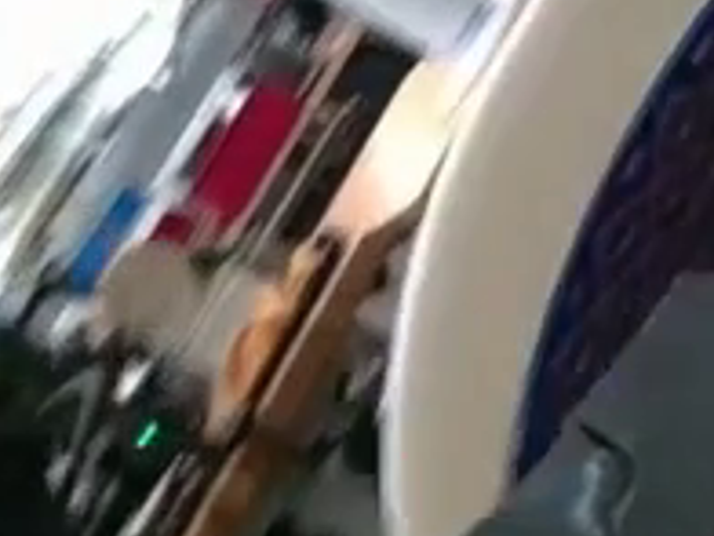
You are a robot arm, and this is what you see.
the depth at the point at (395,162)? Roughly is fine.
approx. 2.2 m
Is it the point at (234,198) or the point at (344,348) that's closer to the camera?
the point at (344,348)
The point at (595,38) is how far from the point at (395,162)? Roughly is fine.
approx. 2.0 m
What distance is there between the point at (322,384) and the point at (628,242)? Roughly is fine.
approx. 1.8 m
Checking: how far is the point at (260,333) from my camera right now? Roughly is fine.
approx. 2.1 m
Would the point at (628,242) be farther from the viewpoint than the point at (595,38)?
no
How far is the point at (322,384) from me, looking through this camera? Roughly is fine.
approx. 1.9 m
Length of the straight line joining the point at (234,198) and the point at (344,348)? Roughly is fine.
approx. 2.0 m
